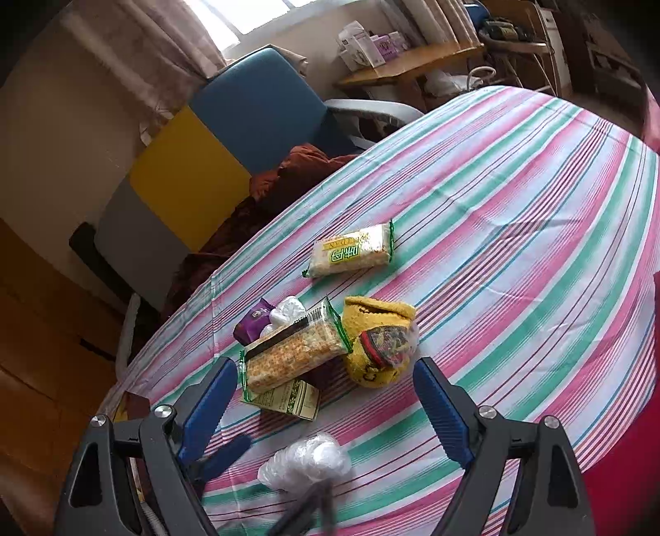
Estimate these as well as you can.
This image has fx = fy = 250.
Of the white plastic bag @ (305, 458) and the striped tablecloth @ (516, 206), which sits deeper in the scene?
A. the striped tablecloth
B. the white plastic bag
A

Of the green box @ (289, 398) and the point at (434, 211), which sits deeper in the scene?
A. the green box @ (289, 398)
B. the point at (434, 211)
B

Of the blue chair @ (264, 103) and the purple packet @ (254, 320), which sits deeper in the scene?
A. the blue chair
B. the purple packet
A

Of the cracker packet @ (297, 357) and the point at (355, 209), which sits deeper in the scene?
A. the cracker packet @ (297, 357)
B. the point at (355, 209)
B

Of the point at (323, 264) and the brown cloth @ (297, 165), which sits deeper in the scene?
A. the brown cloth @ (297, 165)
B. the point at (323, 264)
A

Of the point at (446, 200) and the point at (195, 144), which sits deeper in the scene?
A. the point at (195, 144)
B. the point at (446, 200)
A

